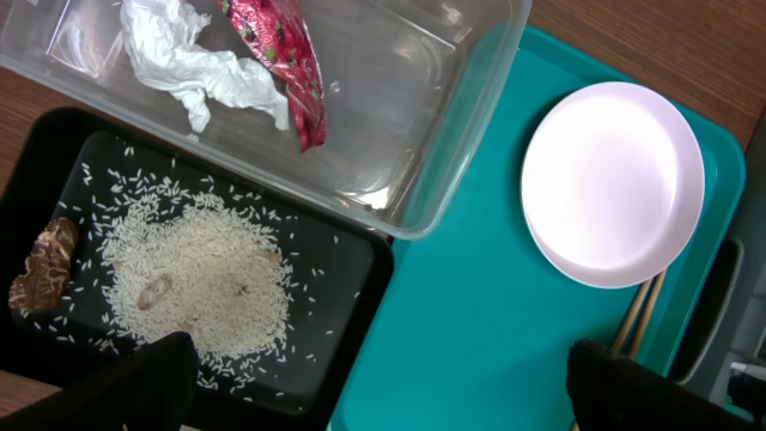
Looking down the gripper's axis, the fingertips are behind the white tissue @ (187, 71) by 21.7 centimeters.
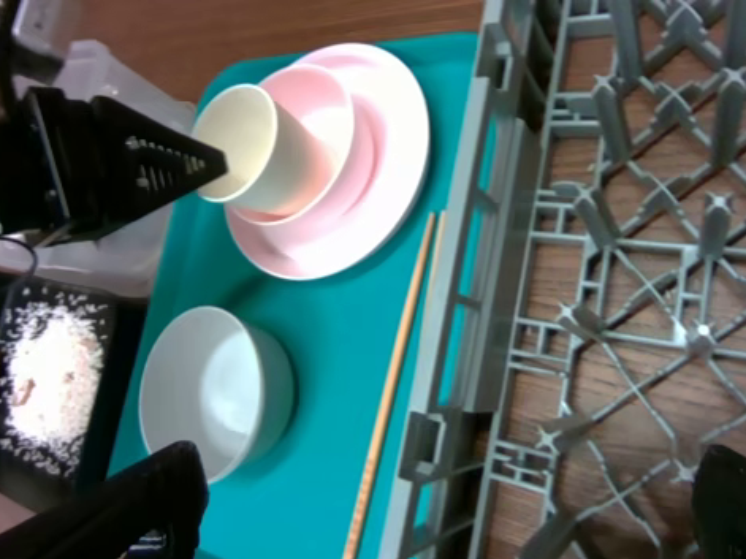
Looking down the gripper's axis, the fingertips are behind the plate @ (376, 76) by 33.0 centimeters.
